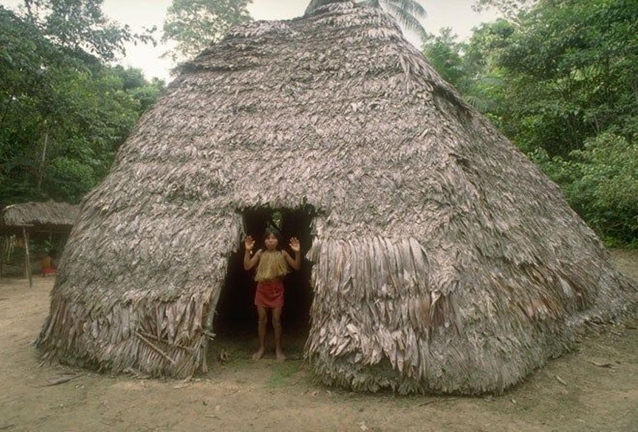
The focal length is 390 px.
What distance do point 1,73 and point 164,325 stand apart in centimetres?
816

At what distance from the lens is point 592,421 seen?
348cm

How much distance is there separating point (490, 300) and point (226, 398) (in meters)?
2.90

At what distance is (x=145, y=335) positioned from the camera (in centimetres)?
440

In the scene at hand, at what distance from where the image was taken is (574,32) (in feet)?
40.1

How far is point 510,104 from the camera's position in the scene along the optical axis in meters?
14.4

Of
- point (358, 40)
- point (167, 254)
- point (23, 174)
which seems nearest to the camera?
point (167, 254)

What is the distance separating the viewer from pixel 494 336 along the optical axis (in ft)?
13.0

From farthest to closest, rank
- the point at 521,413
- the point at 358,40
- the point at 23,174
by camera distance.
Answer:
the point at 23,174
the point at 358,40
the point at 521,413

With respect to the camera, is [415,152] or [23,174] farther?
[23,174]

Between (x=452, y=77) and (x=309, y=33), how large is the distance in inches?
439

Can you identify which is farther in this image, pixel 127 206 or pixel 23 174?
pixel 23 174

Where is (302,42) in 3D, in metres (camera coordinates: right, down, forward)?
(-0.28, -2.95, 6.67)

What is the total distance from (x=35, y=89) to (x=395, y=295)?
10715 millimetres

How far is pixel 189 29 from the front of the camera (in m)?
23.0

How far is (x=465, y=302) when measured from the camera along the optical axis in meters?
4.01

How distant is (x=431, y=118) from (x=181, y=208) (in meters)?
3.42

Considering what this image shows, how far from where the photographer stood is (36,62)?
9.09m

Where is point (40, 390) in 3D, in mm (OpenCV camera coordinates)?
(-2980, 1864, 4188)

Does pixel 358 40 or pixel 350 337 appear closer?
pixel 350 337

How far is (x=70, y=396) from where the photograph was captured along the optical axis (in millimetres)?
4043

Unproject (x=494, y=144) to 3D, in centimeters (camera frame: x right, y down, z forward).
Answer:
(297, -121, 663)

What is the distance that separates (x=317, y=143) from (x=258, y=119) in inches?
41.0
